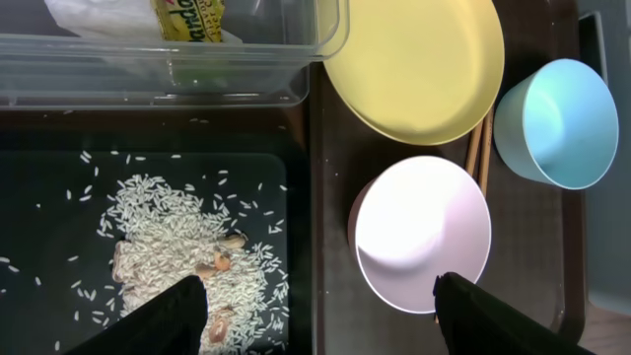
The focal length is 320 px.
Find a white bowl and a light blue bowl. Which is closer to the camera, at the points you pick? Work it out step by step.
White bowl: at (419, 221), depth: about 29.0 cm
Light blue bowl: at (555, 127), depth: about 33.5 cm
Depths: 29.0 < 33.5
Answer: white bowl
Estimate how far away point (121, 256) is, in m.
0.223
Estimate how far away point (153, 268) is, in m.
0.228
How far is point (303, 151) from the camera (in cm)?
25.2
